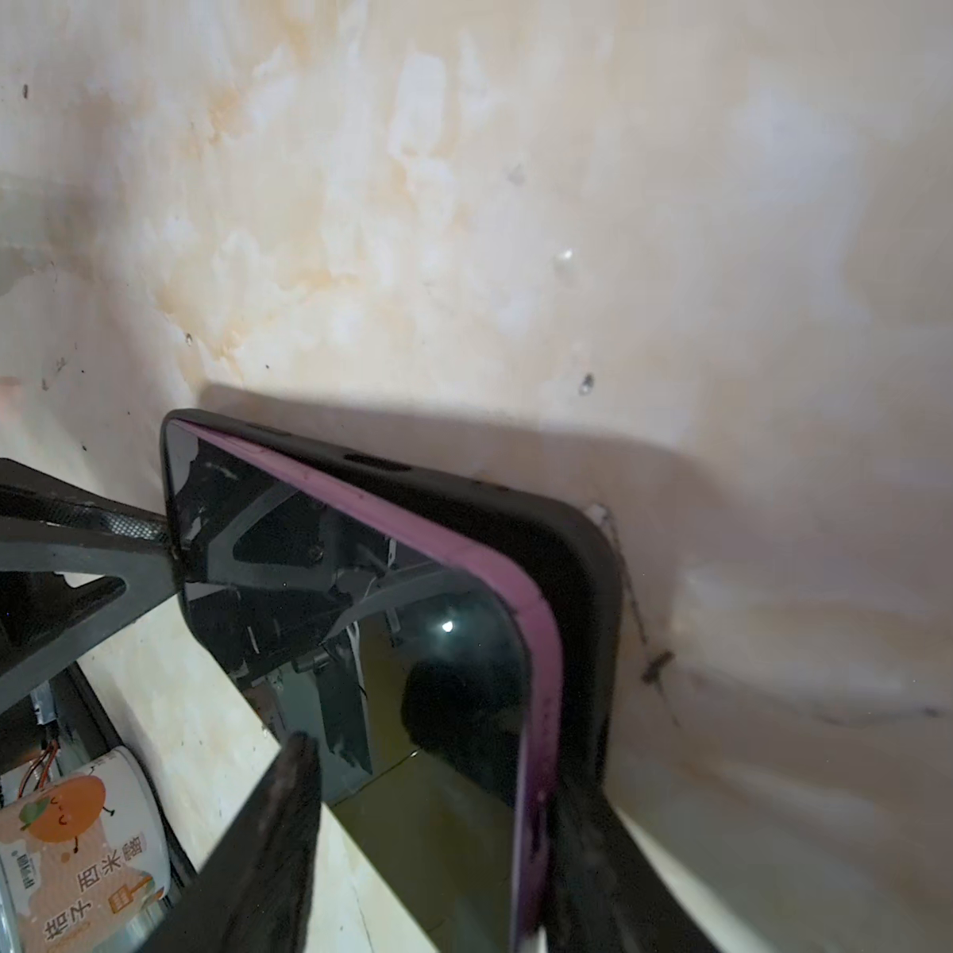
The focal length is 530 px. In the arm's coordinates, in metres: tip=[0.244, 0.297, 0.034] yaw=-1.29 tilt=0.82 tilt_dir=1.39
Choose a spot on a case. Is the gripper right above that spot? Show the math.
Case: at (584, 578)
Spot straight below the gripper: (413, 757)
Error right in the picture ≈ 0.024 m
Error up in the picture ≈ 0.032 m
Picture right, in the arm's axes = (cos(yaw), sin(yaw)) = (cos(-1.29), sin(-1.29)) = (0.277, -0.961)
Picture up, in the arm's axes = (-sin(yaw), cos(yaw)) = (0.961, 0.277)
Move = error right × picture right + error up × picture up = 0.024 × (0.277, -0.961) + 0.032 × (0.961, 0.277) = (0.037, -0.014) m
Target = tip + move = (0.244, 0.297) + (0.037, -0.014) = (0.281, 0.283) m
Length of the move = √(0.037² + (-0.014)²) = 0.040 m
Lined up (within 0.02 m)? 0.040 ≥ 0.02, so no
